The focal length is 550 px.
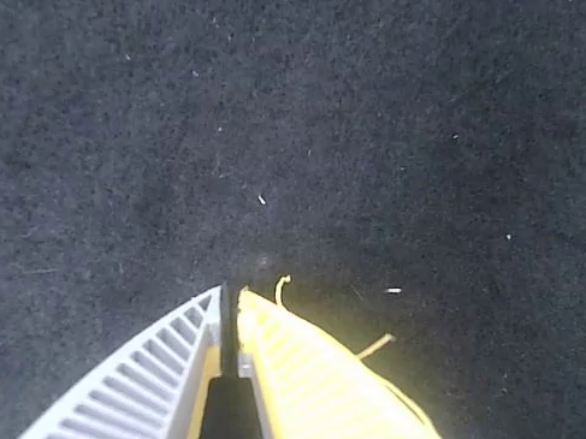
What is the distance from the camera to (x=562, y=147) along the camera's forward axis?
14.3cm

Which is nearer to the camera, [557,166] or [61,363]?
[61,363]

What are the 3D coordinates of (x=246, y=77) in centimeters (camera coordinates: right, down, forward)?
(-1.1, -3.3, 12.9)

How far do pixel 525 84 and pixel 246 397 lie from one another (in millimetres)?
104

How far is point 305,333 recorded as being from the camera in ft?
0.354

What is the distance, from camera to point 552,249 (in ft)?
0.463

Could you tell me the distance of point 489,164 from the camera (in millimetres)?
139

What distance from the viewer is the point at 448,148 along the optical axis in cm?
13.7

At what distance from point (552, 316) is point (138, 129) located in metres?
0.112

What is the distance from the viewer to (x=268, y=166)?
0.424ft

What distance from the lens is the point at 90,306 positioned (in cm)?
11.9

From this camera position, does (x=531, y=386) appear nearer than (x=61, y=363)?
No

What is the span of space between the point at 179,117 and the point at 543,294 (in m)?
0.100

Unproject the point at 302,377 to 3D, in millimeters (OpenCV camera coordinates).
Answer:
(2, 28, 98)

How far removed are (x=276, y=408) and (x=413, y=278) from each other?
56mm

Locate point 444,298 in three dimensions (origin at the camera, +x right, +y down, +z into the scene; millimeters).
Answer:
(37, 20, 136)

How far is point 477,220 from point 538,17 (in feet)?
0.181

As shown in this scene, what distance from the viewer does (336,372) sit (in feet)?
0.319

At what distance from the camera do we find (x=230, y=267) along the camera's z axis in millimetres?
125
